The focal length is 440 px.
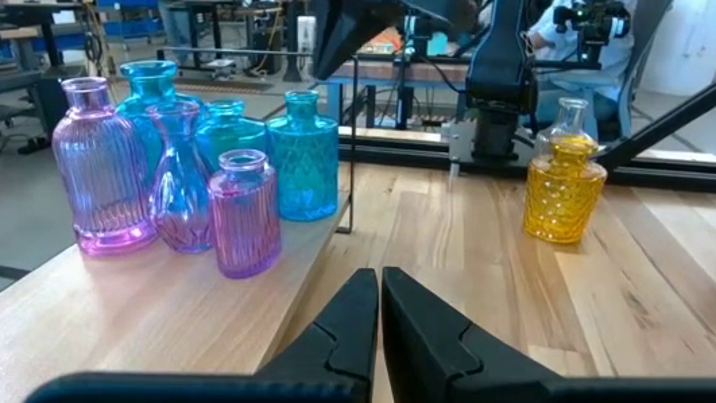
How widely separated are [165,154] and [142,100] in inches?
3.19

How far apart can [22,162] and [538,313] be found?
12.258 ft

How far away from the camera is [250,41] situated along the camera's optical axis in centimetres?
542.6

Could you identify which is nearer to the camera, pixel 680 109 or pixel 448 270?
pixel 448 270

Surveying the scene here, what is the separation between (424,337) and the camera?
2.74 inches

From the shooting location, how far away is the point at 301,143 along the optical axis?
0.36 m

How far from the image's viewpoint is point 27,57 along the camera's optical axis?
332.1cm

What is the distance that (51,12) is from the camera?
3.50m

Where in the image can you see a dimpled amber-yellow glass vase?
(565, 189)

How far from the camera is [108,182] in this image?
32.1 cm

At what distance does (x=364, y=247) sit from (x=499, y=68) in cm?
30.5

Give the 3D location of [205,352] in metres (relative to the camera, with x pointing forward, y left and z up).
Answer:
(0.243, 0.087, -0.086)

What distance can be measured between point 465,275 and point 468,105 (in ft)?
0.97

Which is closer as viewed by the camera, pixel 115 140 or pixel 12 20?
pixel 115 140

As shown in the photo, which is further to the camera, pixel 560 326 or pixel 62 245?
pixel 62 245

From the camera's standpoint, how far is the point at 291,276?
31.3cm

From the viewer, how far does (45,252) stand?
2.00 meters

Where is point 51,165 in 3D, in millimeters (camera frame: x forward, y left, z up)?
(3009, 2173, 260)
